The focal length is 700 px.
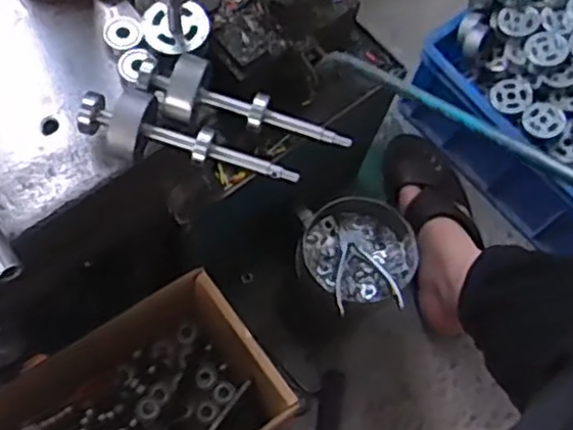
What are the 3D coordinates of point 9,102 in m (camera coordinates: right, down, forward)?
(-0.220, -0.089, 0.548)

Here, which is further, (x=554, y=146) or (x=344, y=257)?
(x=554, y=146)

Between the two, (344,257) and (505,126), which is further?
(505,126)

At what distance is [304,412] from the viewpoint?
0.916 m

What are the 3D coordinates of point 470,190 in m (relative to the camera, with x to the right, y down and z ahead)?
(0.274, -0.034, 1.104)

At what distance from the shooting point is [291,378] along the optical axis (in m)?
0.943

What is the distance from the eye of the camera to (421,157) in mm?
1071

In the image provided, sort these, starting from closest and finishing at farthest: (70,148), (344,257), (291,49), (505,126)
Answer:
(70,148), (291,49), (344,257), (505,126)

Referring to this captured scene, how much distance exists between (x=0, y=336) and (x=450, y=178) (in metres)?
0.679

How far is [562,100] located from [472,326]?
14.92 inches

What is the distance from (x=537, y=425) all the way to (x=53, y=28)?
0.493m

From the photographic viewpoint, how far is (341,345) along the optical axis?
0.968 m

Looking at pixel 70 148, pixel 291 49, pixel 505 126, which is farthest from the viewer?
pixel 505 126

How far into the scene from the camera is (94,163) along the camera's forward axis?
532 mm

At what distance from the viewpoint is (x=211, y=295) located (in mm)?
760

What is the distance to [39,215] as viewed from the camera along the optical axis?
0.510 m

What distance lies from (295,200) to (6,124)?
0.449 m

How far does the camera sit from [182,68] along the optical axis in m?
0.520

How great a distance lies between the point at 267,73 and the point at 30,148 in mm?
275

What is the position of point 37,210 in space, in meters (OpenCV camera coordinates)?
(-0.186, -0.003, 0.511)

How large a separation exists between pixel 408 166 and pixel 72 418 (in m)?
0.583

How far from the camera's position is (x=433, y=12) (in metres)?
1.176
